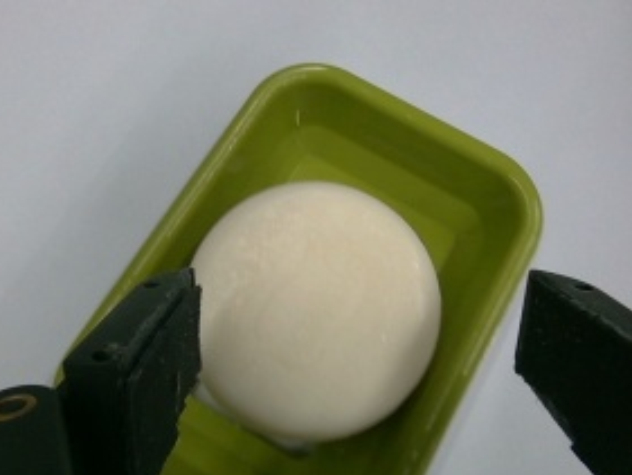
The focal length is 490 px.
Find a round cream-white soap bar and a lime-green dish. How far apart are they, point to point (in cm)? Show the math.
Round cream-white soap bar: at (316, 275), depth ≈ 12.4 cm
Lime-green dish: at (322, 129), depth ≈ 16.4 cm
Offset in the image plane ≈ 4.9 cm
Depth offset = 16.4 − 12.4 = 4.0 cm
Distance = √(offset in the image plane² + depth offset²) = √(4.9² + 4.0²) = 6.3 cm
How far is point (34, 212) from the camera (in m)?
0.170
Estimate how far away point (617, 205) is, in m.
0.179
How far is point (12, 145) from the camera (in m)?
0.177
